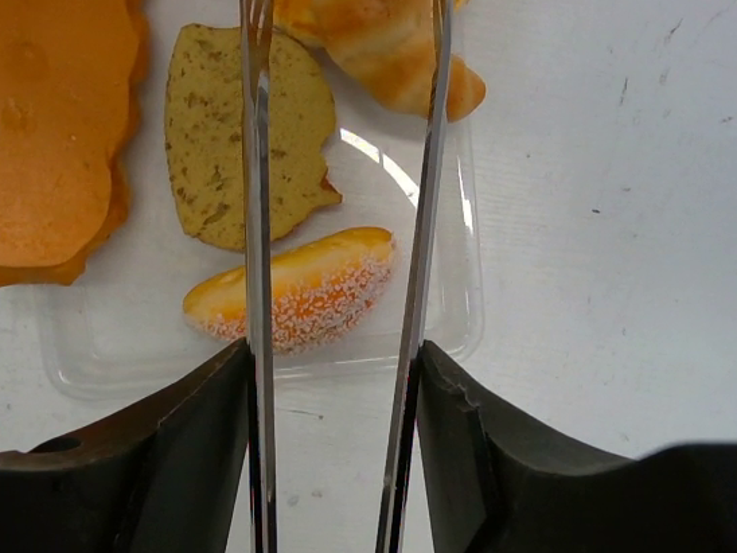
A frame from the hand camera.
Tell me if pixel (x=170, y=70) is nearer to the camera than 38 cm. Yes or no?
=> Yes
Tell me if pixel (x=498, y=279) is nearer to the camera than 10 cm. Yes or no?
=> No
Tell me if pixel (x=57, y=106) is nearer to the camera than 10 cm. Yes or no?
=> No
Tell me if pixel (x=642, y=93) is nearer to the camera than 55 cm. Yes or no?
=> Yes
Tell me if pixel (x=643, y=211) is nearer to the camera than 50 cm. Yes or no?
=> Yes
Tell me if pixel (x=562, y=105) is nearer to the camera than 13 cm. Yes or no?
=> No
